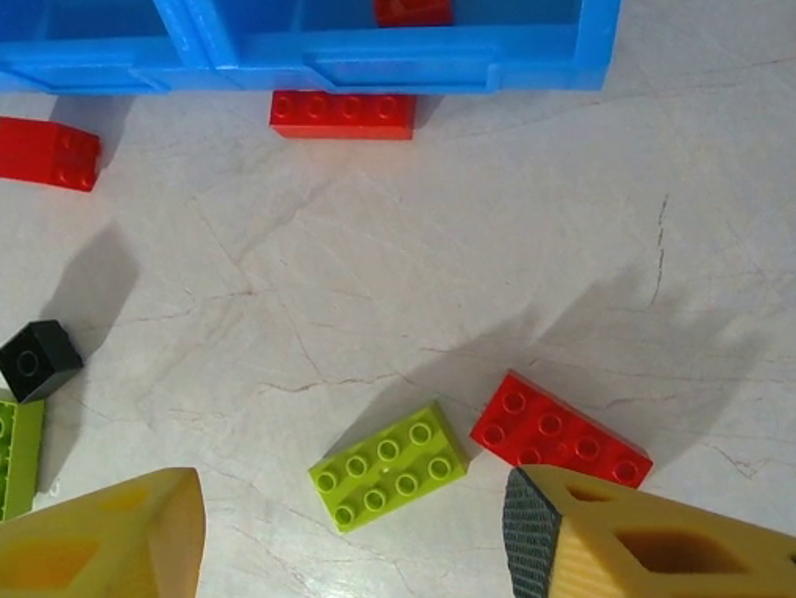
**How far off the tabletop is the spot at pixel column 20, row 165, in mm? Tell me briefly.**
It's 32 mm up.

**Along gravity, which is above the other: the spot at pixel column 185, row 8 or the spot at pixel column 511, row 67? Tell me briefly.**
It's the spot at pixel column 185, row 8.

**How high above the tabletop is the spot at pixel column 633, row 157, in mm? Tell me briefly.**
Its height is 0 mm.

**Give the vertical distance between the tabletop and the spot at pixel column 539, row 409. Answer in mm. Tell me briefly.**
It's 19 mm up.

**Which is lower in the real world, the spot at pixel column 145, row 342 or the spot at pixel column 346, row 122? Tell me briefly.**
It's the spot at pixel column 145, row 342.

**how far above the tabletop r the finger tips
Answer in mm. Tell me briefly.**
I'd estimate 190 mm.

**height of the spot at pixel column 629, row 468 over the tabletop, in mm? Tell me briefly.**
It's 20 mm up.

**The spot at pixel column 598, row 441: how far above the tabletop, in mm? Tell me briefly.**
It's 20 mm up.

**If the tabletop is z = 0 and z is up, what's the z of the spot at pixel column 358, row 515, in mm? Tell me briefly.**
It's 19 mm up.

